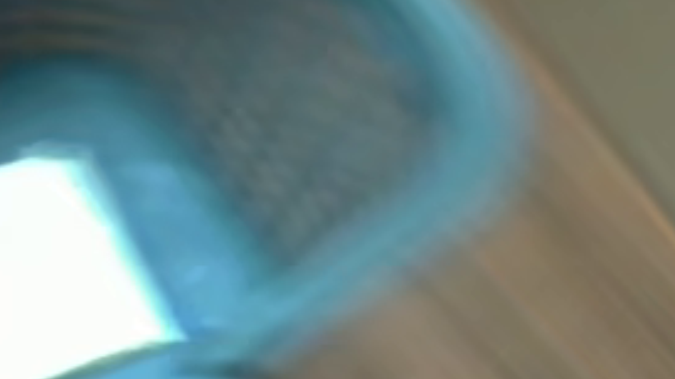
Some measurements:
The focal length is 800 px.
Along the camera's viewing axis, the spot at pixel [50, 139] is 538 millimetres out.
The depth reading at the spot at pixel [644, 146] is 701 millimetres.
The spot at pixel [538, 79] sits 727 millimetres from the camera.
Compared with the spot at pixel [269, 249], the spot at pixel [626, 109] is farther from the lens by 169 millimetres.
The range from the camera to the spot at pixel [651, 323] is 642 millimetres.
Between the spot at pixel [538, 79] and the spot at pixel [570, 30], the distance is 53 millimetres.
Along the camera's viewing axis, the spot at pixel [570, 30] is 705 millimetres out.
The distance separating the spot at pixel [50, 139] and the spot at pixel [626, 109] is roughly 465 millimetres.
